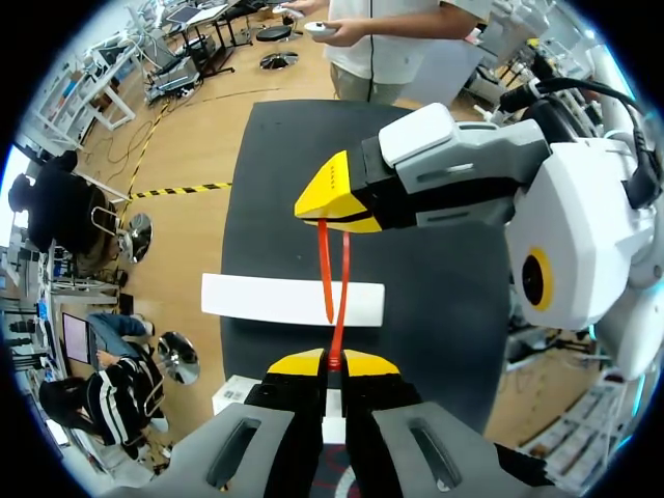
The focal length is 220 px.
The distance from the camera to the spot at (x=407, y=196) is 9.5 cm.
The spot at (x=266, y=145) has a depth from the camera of 44.4 cm.
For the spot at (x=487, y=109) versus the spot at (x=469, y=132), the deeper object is the spot at (x=487, y=109).
